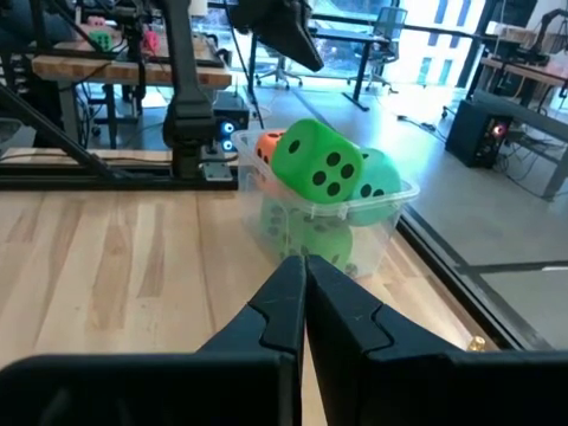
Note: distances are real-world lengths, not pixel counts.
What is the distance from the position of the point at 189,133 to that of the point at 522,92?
3860mm

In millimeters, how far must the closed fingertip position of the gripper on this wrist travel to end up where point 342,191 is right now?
341

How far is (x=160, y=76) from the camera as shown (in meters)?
1.53

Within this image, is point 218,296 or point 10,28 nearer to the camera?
point 218,296

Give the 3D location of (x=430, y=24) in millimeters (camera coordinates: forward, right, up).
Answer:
(4888, 1858, 2402)

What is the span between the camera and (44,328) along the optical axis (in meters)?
0.42

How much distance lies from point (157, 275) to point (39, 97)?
1507 millimetres

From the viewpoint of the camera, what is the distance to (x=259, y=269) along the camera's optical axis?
558mm

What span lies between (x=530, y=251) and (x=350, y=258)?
7.509 ft

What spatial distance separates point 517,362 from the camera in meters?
0.04

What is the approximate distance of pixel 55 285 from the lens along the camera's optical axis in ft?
1.56

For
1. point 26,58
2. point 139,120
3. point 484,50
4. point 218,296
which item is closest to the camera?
point 218,296

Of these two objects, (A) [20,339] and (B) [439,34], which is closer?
(A) [20,339]

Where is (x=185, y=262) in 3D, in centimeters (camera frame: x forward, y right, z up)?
(54.9, -14.2, -7.0)

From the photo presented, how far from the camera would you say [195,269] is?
0.54 m

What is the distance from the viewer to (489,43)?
377.8 centimetres

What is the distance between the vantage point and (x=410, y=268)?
1.992 ft

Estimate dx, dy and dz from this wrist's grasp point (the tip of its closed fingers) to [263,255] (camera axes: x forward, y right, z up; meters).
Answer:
(0.480, -0.040, -0.046)

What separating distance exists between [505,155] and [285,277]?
3.88m

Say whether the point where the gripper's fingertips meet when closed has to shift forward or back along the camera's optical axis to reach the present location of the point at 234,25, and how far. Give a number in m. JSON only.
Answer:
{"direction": "forward", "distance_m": 0.285}

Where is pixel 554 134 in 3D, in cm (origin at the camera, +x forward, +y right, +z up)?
(291.7, 203.8, 59.3)

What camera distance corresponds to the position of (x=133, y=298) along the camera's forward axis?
0.47 meters

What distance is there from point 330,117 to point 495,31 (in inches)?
69.81

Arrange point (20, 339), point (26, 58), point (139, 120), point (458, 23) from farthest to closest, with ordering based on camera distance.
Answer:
point (458, 23)
point (139, 120)
point (26, 58)
point (20, 339)

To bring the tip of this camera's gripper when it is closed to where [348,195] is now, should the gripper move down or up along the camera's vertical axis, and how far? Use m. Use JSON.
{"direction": "up", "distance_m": 0.038}

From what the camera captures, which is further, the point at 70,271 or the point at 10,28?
the point at 10,28

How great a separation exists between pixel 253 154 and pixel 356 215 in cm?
16.9
